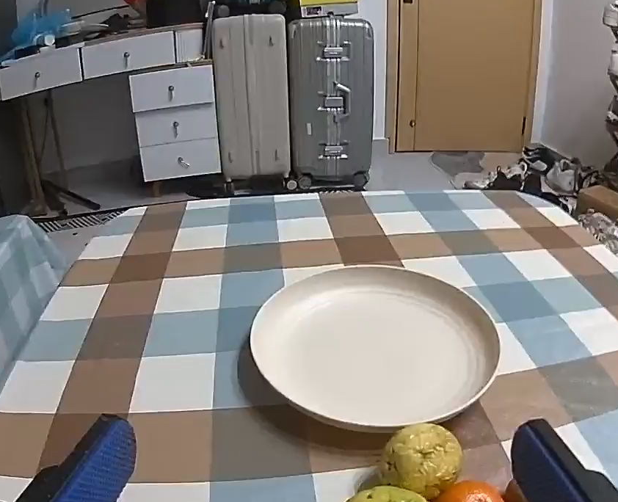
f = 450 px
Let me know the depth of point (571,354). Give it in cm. 34.5 cm
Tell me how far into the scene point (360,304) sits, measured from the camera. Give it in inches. 16.2 in
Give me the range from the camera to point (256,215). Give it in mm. 619 mm
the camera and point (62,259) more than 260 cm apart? No
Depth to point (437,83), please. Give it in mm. 2353 mm
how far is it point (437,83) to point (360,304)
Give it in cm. 228.3 cm
